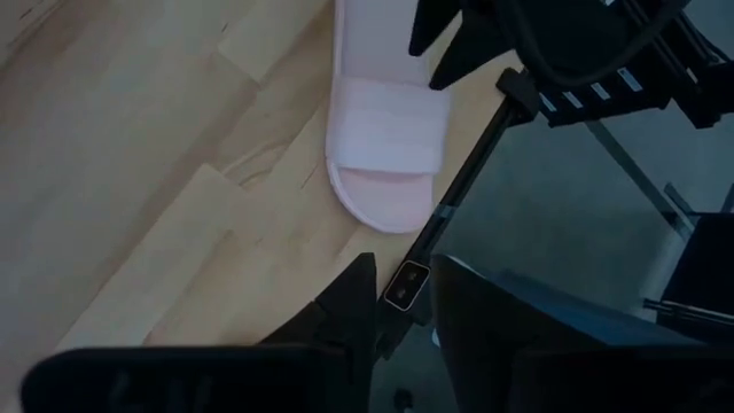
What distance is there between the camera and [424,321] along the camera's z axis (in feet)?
1.052

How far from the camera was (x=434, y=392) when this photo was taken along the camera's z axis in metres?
1.236

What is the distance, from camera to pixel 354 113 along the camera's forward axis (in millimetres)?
338

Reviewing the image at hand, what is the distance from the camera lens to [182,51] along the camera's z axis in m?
0.294

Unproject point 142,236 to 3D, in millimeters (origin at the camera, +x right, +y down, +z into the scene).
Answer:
(-174, 21, 283)

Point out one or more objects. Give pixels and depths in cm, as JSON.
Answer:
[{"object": "slide", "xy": [384, 137], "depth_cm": 34.7}]

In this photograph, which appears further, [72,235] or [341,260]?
[341,260]

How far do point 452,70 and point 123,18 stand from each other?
250mm

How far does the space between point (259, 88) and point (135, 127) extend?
0.330 ft

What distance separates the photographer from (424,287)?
0.317 m

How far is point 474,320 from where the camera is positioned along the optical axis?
72mm

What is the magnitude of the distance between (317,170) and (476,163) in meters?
0.175

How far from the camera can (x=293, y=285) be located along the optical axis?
0.328 m

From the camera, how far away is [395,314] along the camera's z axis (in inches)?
12.87

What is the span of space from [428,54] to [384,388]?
1.077 meters

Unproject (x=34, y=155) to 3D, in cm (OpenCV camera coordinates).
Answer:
(-23.5, -3.8, 25.7)

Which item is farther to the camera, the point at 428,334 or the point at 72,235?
the point at 428,334

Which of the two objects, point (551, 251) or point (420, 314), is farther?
point (551, 251)
